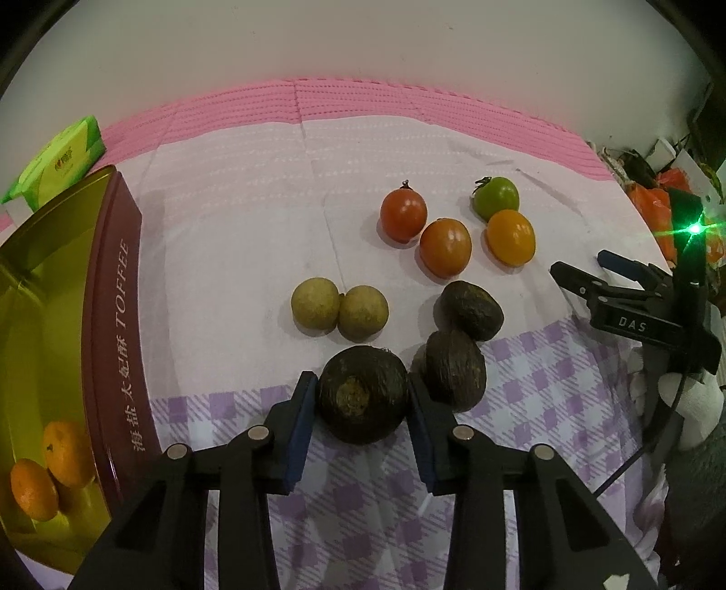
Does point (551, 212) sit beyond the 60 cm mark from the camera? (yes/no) no
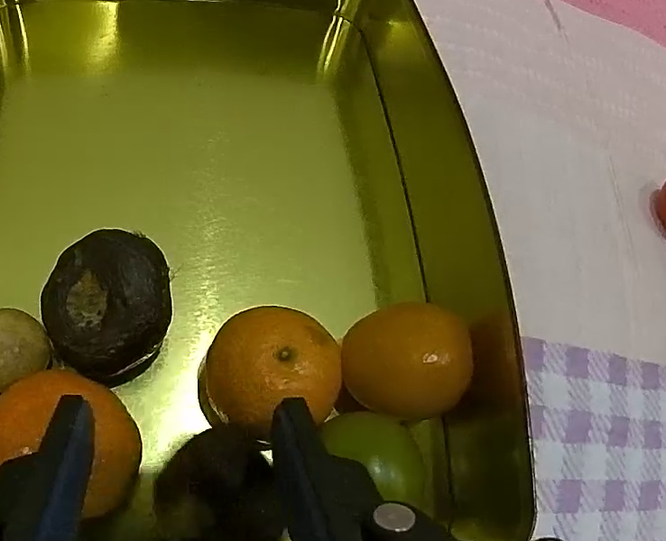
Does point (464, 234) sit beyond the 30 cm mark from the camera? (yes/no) no
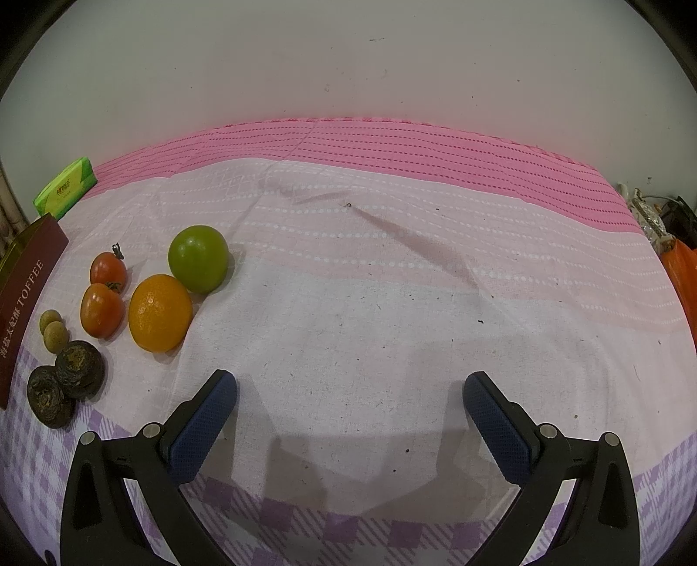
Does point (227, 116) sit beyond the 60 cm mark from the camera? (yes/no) no
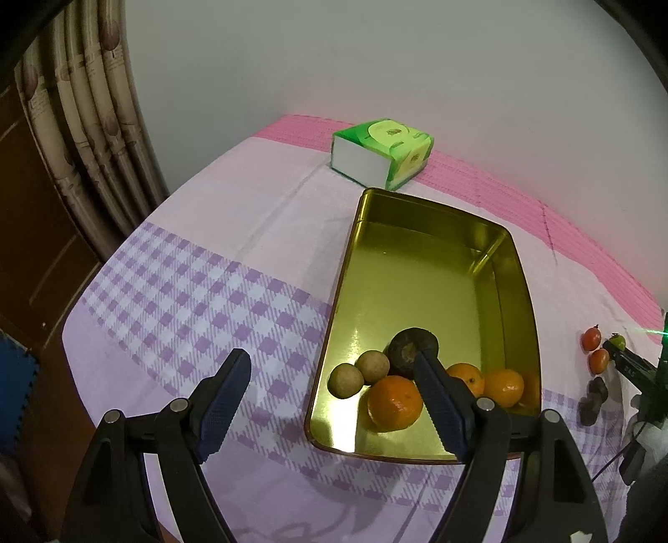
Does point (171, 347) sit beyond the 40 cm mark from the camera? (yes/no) no
